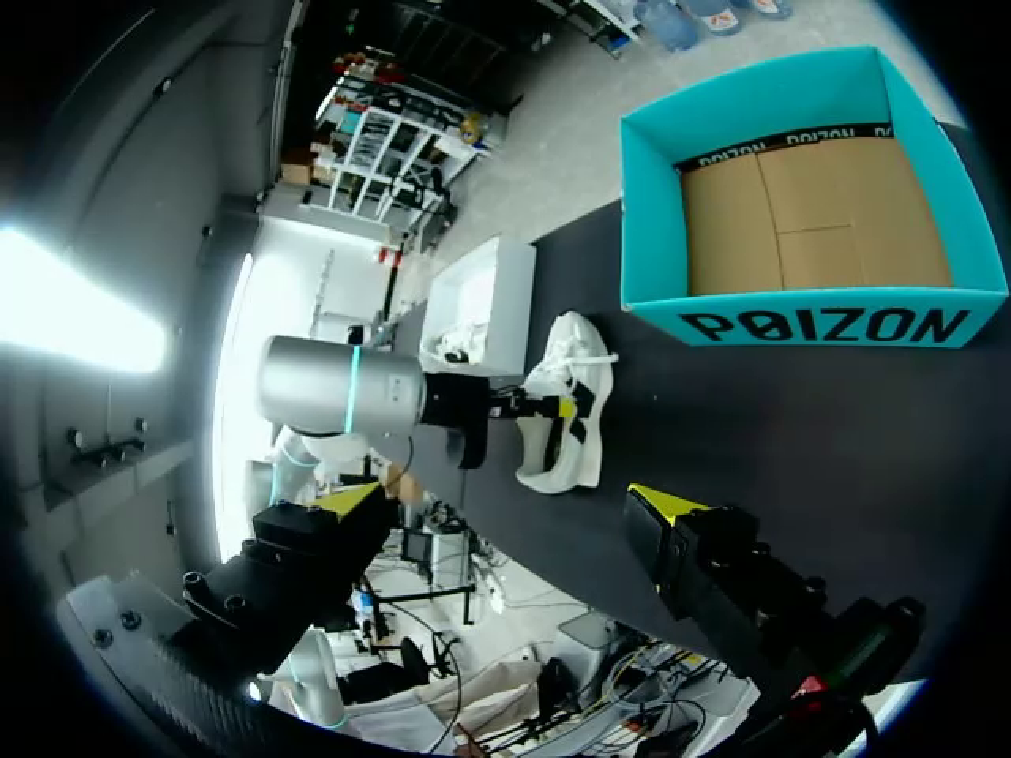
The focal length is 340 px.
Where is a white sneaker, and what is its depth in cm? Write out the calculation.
Pixel: (574, 370)
Edge pixels: (551, 493), (578, 314)
Size in the image = sqrt((578 - 551)^2 + (493 - 314)^2) = 181 px
Actual size: about 27.2 cm
Depth = focal length * actual size / size in the image = 340 * 27.2 / 181 = 51.1 cm
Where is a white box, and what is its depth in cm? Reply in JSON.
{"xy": [471, 299], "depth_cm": 93.4}
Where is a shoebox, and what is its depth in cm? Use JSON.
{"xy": [738, 220], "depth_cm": 33.2}
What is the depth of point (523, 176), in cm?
239.4
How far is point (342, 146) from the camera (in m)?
3.190
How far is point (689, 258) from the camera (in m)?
0.396
